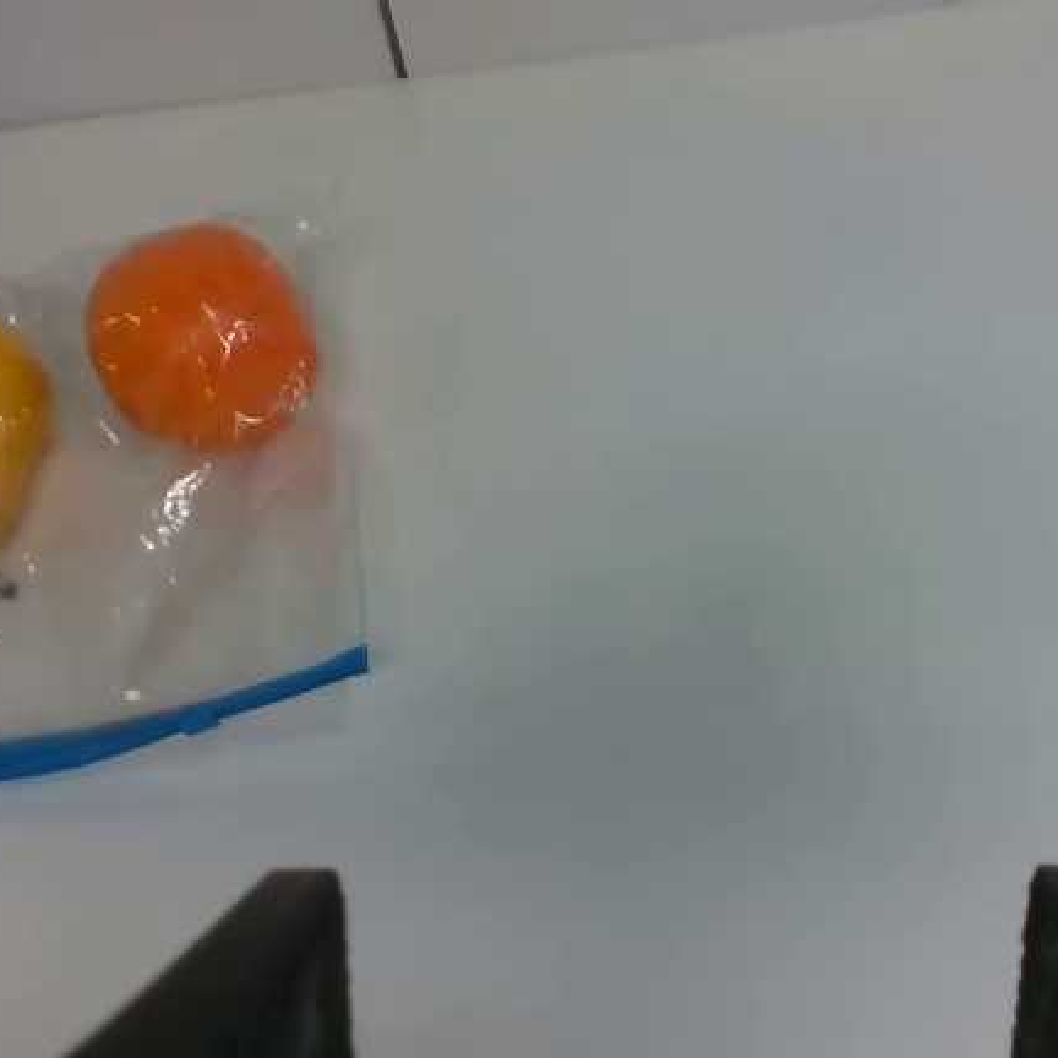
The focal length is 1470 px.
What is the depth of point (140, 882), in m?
0.433
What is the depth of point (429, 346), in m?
0.553
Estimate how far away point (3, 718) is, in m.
0.469
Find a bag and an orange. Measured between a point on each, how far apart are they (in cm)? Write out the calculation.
Bag: pixel (104, 495), depth ≈ 51.4 cm
Orange: pixel (202, 341), depth ≈ 47.6 cm
Offset in the image plane ≈ 6.5 cm
Depth offset = 51.4 − 47.6 = 3.8 cm
Straight-line distance = √(offset in the image plane² + depth offset²) = √(6.5² + 3.8²) = 7.5 cm
